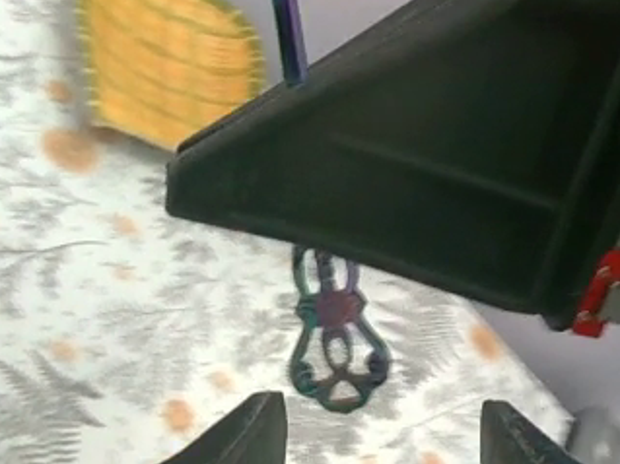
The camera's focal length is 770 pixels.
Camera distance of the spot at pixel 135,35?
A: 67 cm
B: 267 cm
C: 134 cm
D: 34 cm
A
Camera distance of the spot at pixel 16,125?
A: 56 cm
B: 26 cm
A
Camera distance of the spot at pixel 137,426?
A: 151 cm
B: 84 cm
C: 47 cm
C
